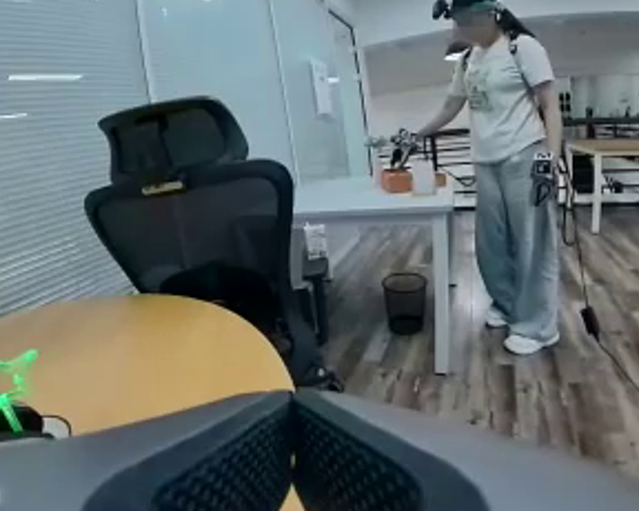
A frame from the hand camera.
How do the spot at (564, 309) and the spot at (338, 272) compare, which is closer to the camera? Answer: the spot at (564, 309)
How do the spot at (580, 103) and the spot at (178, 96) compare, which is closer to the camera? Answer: the spot at (178, 96)
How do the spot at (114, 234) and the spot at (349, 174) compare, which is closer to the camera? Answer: the spot at (114, 234)
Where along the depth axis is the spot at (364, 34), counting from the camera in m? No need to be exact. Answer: around 3.6 metres
